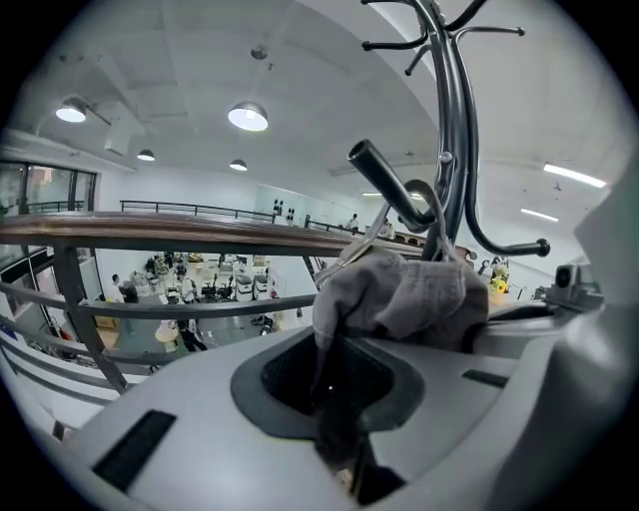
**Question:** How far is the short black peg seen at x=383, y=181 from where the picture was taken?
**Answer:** It's roughly 7.3 cm from the lens.

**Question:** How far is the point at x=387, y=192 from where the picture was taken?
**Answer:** It's roughly 8.0 cm from the lens.

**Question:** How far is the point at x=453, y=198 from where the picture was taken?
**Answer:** It's roughly 11.5 cm from the lens.

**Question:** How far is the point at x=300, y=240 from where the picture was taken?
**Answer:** It's roughly 38.6 cm from the lens.

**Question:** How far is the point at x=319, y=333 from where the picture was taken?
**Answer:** It's roughly 8.7 cm from the lens.

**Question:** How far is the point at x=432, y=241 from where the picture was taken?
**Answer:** It's roughly 13.8 cm from the lens.

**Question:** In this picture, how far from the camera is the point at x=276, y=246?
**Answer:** Looks like 35.2 cm.

